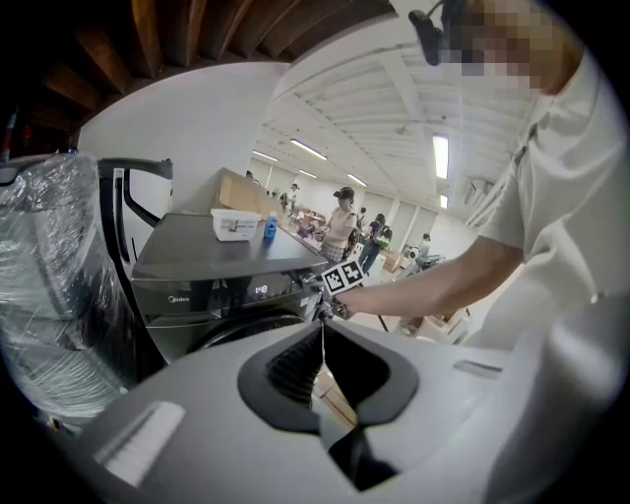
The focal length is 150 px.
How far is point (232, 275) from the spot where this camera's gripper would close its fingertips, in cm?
29.7

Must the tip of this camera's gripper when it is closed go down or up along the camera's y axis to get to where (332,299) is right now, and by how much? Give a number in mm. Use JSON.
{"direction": "down", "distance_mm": 84}

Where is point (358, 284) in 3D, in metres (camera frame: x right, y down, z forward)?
(0.102, 0.092, 0.368)

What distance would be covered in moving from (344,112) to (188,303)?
2988 mm

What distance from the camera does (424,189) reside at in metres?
3.424

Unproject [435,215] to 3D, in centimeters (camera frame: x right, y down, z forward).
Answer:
(364.2, -107.0, 387.6)

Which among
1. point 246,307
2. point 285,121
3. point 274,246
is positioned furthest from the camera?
point 285,121

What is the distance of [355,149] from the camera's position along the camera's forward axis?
3.072m

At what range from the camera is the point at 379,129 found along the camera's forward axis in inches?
78.89

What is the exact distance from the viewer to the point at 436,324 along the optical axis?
178.8cm

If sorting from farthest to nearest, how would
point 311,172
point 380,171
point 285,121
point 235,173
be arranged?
point 311,172 → point 380,171 → point 285,121 → point 235,173

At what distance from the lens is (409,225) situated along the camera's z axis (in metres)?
4.265

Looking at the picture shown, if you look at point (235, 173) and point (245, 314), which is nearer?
point (245, 314)

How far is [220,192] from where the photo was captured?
85.4cm

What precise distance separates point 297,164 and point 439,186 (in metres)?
4.262

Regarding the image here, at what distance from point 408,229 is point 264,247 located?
4.848 m

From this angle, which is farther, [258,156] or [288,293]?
[258,156]

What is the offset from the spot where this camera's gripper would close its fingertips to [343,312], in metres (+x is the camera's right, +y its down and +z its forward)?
(0.059, 0.124, 0.282)

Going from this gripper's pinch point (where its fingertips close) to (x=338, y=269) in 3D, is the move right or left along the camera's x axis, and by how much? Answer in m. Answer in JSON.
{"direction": "right", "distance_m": 0.038}

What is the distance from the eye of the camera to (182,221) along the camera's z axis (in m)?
0.475

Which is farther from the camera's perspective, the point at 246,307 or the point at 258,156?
the point at 258,156

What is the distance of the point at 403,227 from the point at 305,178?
366.8cm

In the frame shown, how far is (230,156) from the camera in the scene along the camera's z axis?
1.249m

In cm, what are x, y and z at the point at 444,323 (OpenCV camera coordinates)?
(193.0, 114.4, 173.2)

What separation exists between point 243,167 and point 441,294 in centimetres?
188.3

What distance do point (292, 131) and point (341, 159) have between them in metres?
1.607

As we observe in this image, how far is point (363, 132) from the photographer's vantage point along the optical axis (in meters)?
2.303
